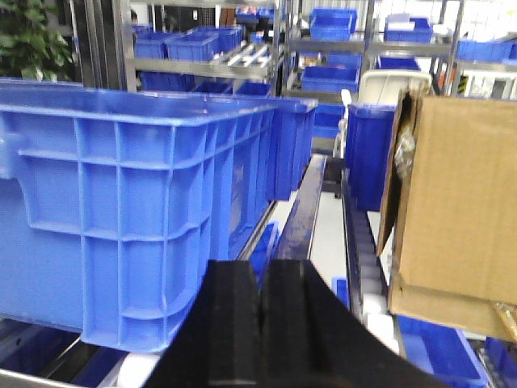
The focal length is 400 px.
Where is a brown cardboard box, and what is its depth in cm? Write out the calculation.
Pixel: (453, 202)
Edges: (446, 96), (446, 325)
Size in the image = 325 − 96 = 229 px
Physical size ≈ 19.3 cm
Distance = focal length × physical size / size in the image = 400 × 19.3 / 229 = 33.7 cm
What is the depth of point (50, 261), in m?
0.283
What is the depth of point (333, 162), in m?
1.045
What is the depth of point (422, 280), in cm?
33.6
